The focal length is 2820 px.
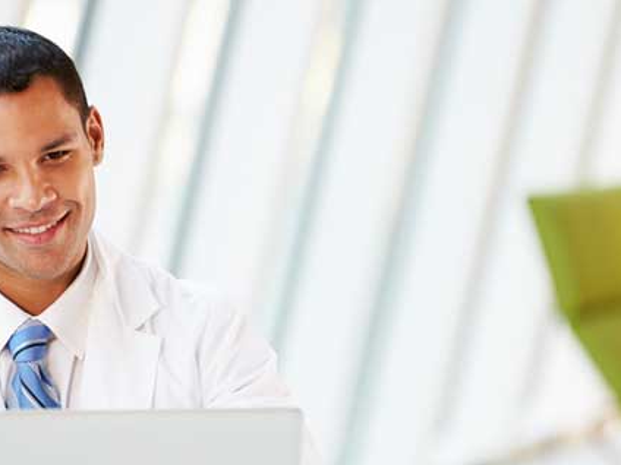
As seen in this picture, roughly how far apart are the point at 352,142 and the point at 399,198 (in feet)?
0.99

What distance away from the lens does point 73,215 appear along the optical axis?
146 inches

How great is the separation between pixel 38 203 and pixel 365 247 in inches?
213

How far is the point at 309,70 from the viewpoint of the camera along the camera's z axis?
761 cm

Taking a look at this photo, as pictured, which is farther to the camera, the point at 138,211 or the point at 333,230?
the point at 333,230

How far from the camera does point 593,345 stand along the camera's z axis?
8249mm

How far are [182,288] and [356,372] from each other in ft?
20.6

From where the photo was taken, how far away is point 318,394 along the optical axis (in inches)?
359

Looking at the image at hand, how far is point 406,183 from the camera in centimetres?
920

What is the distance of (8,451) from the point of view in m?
2.83

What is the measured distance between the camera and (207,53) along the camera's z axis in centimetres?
747

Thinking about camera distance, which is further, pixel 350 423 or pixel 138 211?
pixel 350 423

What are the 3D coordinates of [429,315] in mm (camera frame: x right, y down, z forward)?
(427, 296, 10088)

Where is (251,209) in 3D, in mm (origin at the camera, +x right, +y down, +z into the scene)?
(-159, -61, 7560)

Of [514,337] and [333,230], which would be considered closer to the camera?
[333,230]

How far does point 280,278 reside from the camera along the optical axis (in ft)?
30.5

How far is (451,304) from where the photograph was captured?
10.1 meters

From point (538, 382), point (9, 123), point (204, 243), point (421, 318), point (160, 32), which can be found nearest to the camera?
point (9, 123)

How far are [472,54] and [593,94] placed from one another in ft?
5.00

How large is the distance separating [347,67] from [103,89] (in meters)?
2.47

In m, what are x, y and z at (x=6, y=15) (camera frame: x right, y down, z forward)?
(-0.59, -0.42, 5.52)

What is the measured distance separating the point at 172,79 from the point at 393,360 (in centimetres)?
364

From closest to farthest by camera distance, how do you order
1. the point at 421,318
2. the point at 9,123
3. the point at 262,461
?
the point at 262,461 < the point at 9,123 < the point at 421,318
